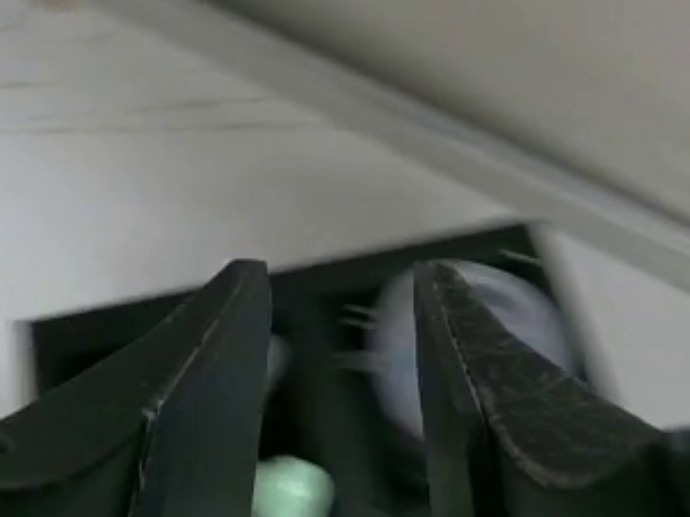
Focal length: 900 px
(1) Has the surface at (634, 293) got more than 600 millimeters of space between it and the camera?
a. No
b. Yes
Solution: a. No
(2) From where this photo was taken, how far away is the surface at (275, 410)?
a. 497 millimeters
b. 187 millimeters
c. 810 millimeters
d. 305 millimeters
Solution: d. 305 millimeters
(3) does the surface at (471, 122) sit further than 1300 millimeters away from the lens
a. Yes
b. No
Solution: b. No
(4) Could you figure out which of the surface at (419, 158) and the surface at (254, 371) is farther away?
a. the surface at (419, 158)
b. the surface at (254, 371)
Solution: a. the surface at (419, 158)
(5) From this vantage point, how far off is the surface at (618, 259)?
a. 486 millimeters
b. 233 millimeters
c. 1011 millimeters
Solution: a. 486 millimeters
(6) Calculate the distance from the surface at (471, 122) to the surface at (618, 259).
a. 216 millimeters
b. 127 millimeters
Solution: b. 127 millimeters
